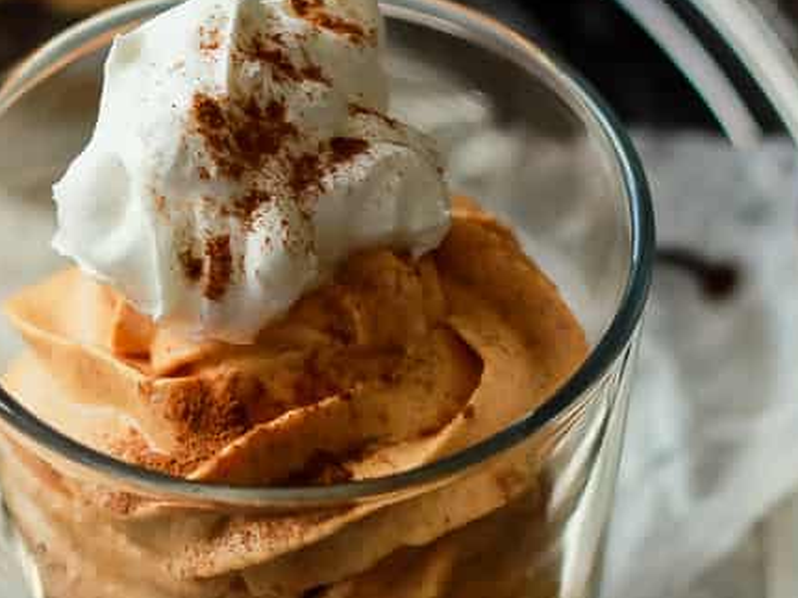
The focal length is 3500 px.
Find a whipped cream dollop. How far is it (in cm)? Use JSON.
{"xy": [249, 156], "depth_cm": 35.5}
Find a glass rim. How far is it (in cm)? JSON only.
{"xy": [289, 497], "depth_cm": 33.6}
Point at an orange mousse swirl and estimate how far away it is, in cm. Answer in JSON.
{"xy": [311, 426], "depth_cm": 35.2}
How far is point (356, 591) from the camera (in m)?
0.350
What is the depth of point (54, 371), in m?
0.369
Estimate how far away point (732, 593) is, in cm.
41.9
